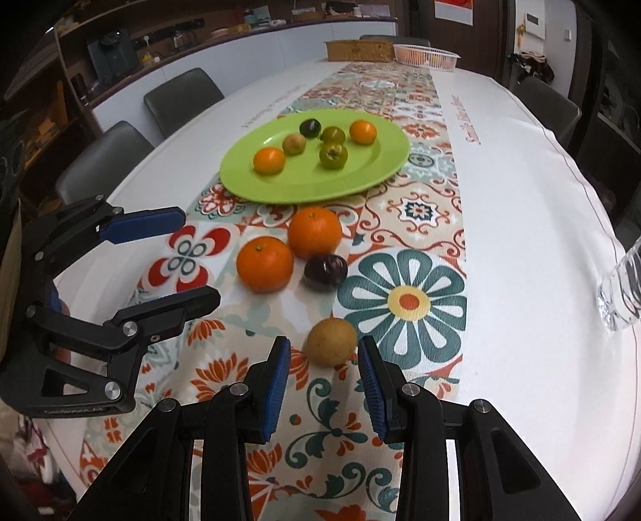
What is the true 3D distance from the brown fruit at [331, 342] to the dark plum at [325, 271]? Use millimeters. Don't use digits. forty-six millimetres
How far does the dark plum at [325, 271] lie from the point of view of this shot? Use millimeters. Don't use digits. one hundred fifty-four millimetres
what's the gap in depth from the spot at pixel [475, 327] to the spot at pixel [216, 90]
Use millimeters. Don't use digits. seven hundred three millimetres
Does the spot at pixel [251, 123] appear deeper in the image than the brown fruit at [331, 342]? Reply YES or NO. YES
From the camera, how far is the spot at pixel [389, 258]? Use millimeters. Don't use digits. one hundred seventy-nine millimetres
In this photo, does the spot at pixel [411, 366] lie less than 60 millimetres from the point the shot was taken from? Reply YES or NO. NO
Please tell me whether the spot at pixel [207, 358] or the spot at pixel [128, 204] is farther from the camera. the spot at pixel [128, 204]
